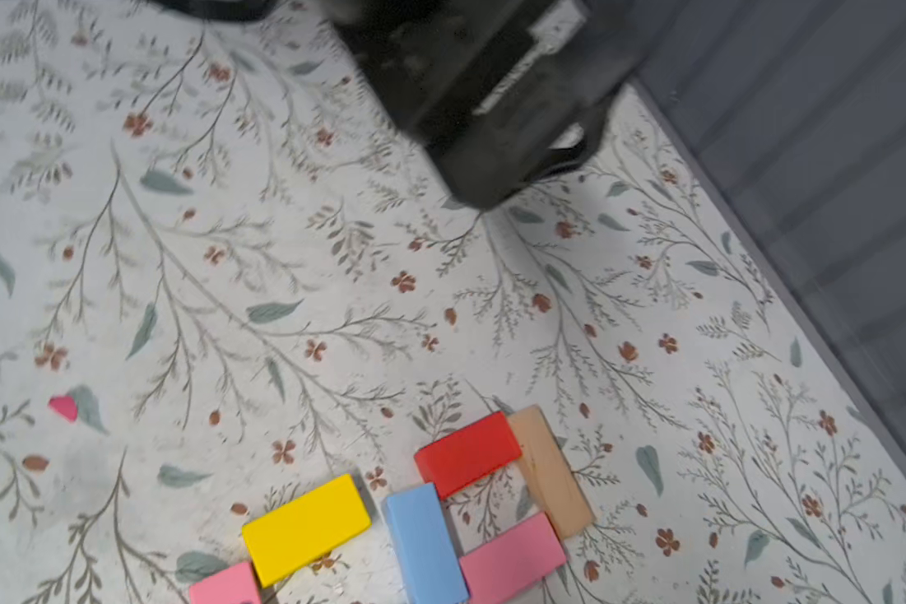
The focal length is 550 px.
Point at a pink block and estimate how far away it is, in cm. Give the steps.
Position in the image: (506, 567)
Edge pixels: (468, 589), (557, 535)
Size in pixels = √((557 − 468)² + (589 − 535)²) = 104 px
Actual size ≈ 6.0 cm
Depth = focal length × actual size / size in pixels = 550 × 6.0 / 104 = 31.7 cm
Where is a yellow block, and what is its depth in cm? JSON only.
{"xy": [304, 529], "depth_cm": 28.7}
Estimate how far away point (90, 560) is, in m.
0.265
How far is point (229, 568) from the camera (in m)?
0.269
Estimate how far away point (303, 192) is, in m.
0.396
